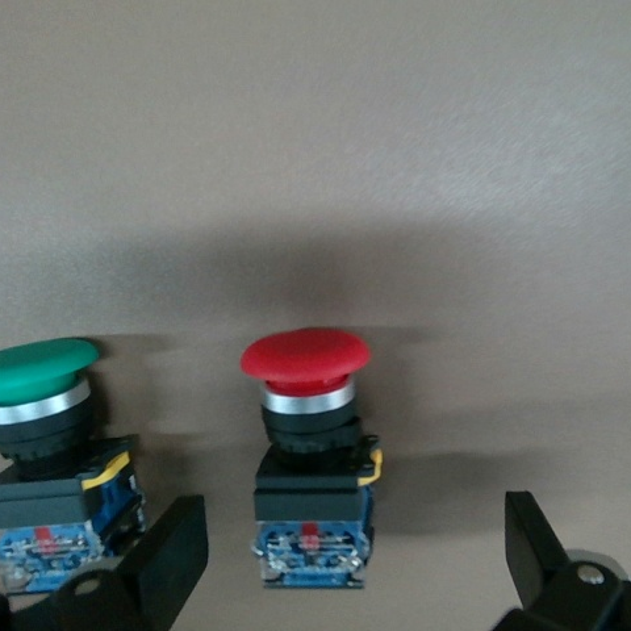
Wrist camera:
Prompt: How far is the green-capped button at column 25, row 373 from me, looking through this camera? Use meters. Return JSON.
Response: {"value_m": 0.156}

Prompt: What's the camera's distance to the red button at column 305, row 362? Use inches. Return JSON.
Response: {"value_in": 6.1}

